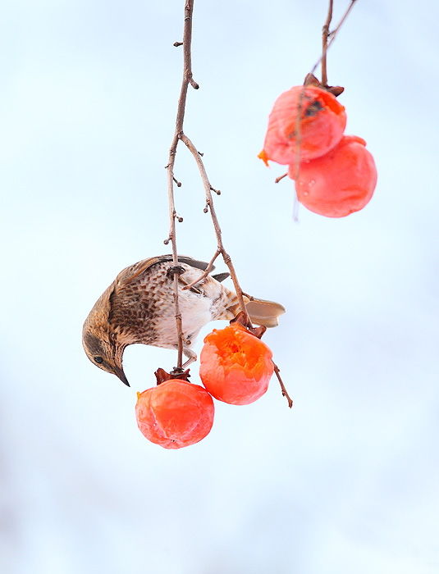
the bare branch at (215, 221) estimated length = 19 centimeters
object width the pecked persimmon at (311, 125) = 7 centimeters
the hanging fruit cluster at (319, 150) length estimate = 11 centimeters
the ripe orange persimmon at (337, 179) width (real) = 7 centimeters
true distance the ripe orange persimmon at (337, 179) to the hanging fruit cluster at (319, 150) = 3 centimeters
